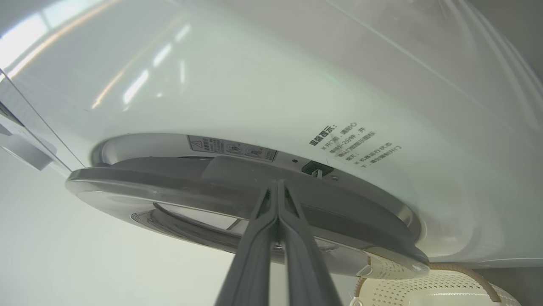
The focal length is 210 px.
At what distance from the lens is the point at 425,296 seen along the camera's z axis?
406mm
